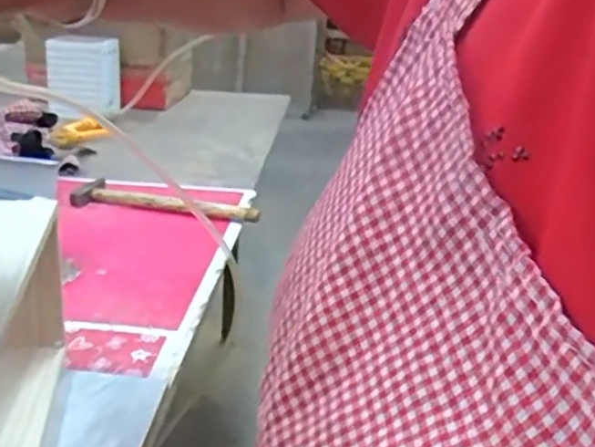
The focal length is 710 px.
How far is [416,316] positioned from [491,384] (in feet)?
0.11

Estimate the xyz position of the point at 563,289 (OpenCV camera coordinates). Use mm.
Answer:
(55, 14, 152)

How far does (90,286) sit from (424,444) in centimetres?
57.8

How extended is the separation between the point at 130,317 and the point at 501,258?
1.673ft

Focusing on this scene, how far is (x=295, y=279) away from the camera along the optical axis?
285 mm

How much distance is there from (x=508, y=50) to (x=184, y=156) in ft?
3.23

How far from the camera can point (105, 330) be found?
615 mm

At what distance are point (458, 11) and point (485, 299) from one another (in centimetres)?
10.0

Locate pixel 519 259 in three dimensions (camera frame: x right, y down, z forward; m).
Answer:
(0.051, 0.008, 0.167)

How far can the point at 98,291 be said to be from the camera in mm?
689

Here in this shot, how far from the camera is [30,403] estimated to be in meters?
0.49

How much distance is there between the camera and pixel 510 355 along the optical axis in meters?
0.16

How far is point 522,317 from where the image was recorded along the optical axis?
16.2cm

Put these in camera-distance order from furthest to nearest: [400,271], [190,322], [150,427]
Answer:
[190,322]
[150,427]
[400,271]

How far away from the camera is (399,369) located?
0.625ft

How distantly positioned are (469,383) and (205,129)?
1175 mm

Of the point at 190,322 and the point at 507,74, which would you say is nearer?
the point at 507,74

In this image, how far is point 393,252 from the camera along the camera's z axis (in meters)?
0.21

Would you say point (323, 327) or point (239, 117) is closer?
point (323, 327)

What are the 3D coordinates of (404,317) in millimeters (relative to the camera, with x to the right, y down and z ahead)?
(29, 26, 198)

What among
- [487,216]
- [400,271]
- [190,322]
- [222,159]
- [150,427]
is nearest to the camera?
[487,216]

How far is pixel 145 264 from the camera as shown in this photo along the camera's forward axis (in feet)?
2.48

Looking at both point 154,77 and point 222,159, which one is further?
point 154,77
